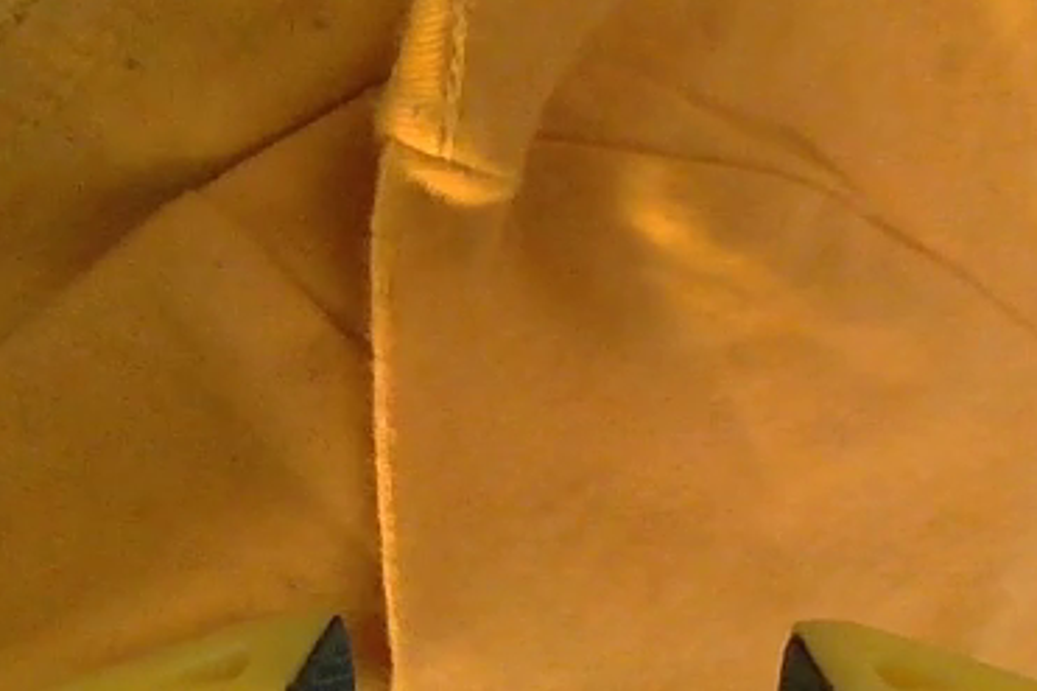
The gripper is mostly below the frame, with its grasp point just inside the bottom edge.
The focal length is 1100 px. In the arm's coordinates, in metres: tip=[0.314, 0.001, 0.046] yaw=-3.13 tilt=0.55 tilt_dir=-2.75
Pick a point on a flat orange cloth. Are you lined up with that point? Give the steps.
Flat orange cloth: pixel (800, 152)
Where the gripper would land: (464, 560)
Error right in the picture ≈ 0.044 m
Error up in the picture ≈ 0.037 m
Picture right, in the arm's axes = (cos(yaw), sin(yaw)) = (cos(-3.13), sin(-3.13)) = (-1.000, -0.012)
Picture up, in the arm's axes = (-sin(yaw), cos(yaw)) = (0.012, -1.000)
Move = error right × picture right + error up × picture up = 0.044 × (-1.000, -0.012) + 0.037 × (0.012, -1.000) = (-0.044, -0.038) m
New position = tip + move = (0.314, 0.001) + (-0.044, -0.038) = (0.270, -0.037) m
Length of the move = √((-0.044)² + (-0.038)²) = 0.058 m
Lined up (within 0.02 m)? 0.058 ≥ 0.02, so no
